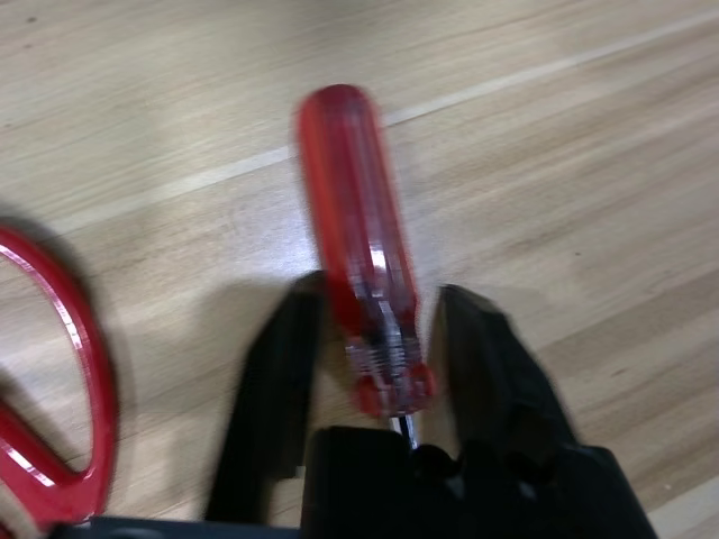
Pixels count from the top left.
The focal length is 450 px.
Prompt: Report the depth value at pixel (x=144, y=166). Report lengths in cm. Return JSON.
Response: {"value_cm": 12.6}

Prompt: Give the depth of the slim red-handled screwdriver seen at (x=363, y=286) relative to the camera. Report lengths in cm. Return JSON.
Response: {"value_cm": 10.5}

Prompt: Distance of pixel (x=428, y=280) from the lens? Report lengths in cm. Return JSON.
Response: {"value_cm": 12.5}

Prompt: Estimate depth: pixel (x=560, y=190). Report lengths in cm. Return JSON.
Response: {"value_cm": 12.8}

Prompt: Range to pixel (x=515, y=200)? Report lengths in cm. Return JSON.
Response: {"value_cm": 12.7}

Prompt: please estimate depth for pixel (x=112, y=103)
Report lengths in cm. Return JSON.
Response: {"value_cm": 12.8}

